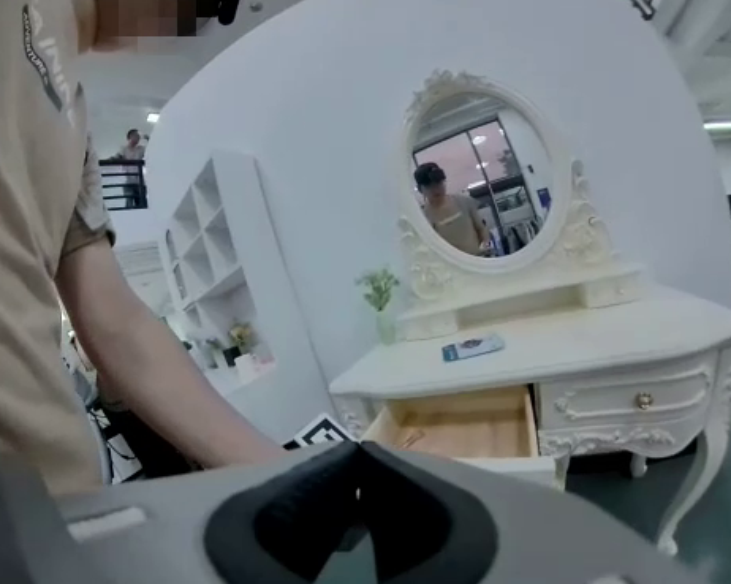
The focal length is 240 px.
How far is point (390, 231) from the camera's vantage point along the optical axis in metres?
0.94

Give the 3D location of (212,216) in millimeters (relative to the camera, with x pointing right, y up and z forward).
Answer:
(-812, 429, 1138)

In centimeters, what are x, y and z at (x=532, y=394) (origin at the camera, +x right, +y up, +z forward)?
(35.3, -20.5, 41.4)

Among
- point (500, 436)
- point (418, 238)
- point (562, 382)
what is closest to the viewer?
point (562, 382)

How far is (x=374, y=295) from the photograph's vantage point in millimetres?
834

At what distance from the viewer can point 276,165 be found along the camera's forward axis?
1202 mm

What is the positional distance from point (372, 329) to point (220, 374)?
0.99 metres

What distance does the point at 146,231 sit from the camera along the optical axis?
2.36 metres

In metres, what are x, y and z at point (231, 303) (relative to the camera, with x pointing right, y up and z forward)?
(-0.978, -0.064, 1.602)

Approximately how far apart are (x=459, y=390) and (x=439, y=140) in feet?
2.75

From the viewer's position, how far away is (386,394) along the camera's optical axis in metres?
0.51

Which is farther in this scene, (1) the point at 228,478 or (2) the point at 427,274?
(2) the point at 427,274

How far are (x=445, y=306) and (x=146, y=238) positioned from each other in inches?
137.45

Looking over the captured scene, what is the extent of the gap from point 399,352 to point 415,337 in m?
0.09

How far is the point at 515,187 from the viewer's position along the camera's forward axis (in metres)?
0.71

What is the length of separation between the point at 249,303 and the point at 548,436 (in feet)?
5.38

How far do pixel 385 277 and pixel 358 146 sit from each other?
1.918 feet

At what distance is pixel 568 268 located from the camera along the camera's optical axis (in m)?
0.63

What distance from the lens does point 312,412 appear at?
3.877 feet

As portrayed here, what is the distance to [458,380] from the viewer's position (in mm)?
445

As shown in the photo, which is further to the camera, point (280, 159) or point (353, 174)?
point (280, 159)

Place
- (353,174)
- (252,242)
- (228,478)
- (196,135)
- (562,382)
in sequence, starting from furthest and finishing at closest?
(196,135) > (252,242) > (353,174) > (562,382) > (228,478)
